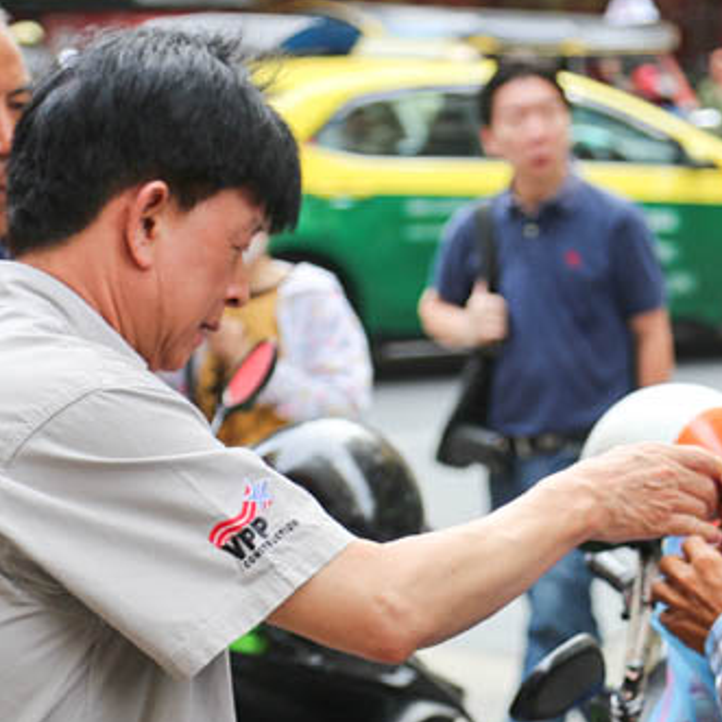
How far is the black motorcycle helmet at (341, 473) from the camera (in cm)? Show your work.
Opposite edges: (296, 426), (424, 531)
Real size: about 28.6 cm
Size in the image = sqrt((424 - 296)^2 + (531 - 426)^2) = 166 px
Focal length: about 1970 px
Distance = focal length * real size / size in the image = 1970 * 28.6 / 166 = 339.4 cm
